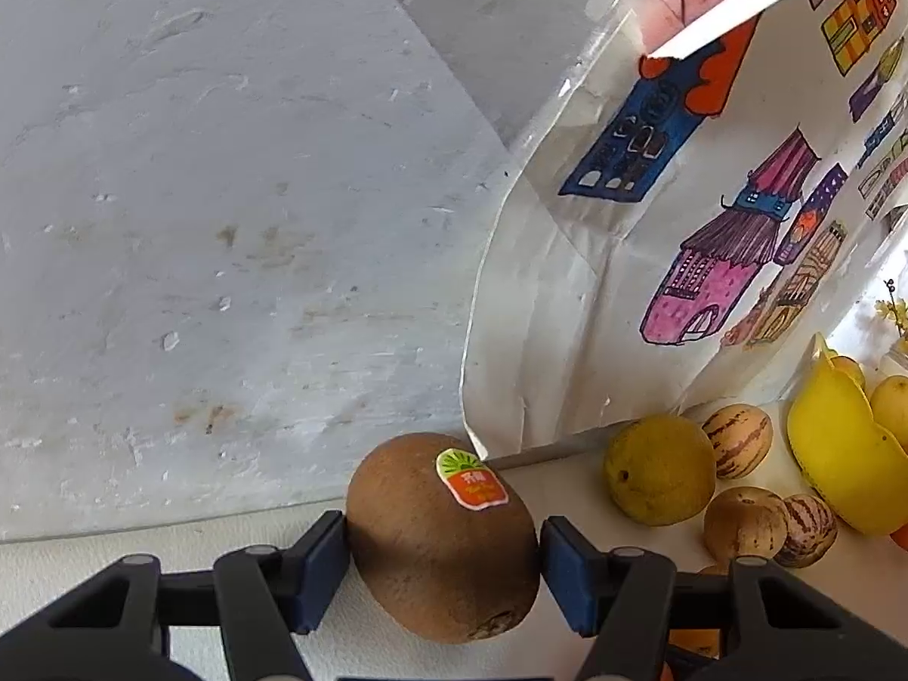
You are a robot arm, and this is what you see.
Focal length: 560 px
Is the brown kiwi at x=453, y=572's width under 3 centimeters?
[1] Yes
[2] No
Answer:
2
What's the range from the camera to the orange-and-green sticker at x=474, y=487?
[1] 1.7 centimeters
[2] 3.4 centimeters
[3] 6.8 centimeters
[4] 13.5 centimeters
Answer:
4
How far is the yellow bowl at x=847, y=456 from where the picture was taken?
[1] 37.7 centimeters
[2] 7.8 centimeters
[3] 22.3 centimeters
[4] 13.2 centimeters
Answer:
1
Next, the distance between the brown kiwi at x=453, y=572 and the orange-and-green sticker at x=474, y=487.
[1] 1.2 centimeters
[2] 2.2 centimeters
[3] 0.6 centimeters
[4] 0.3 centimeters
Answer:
2
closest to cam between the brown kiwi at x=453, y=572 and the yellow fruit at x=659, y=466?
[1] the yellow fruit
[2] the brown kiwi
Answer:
2
